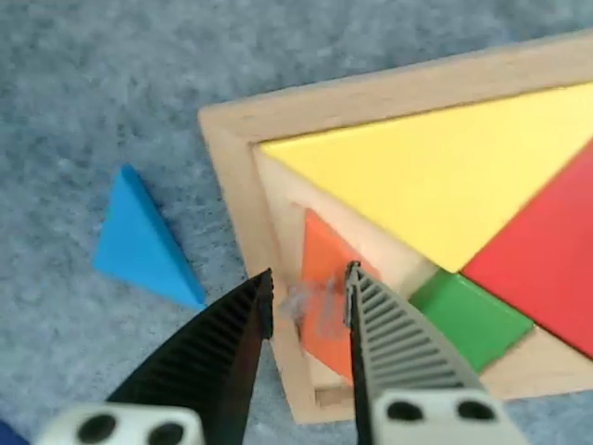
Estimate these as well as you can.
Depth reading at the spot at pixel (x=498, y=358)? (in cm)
Approx. 14.4 cm

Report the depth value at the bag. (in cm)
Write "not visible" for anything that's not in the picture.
not visible

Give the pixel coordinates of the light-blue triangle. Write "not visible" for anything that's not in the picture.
(x=144, y=245)

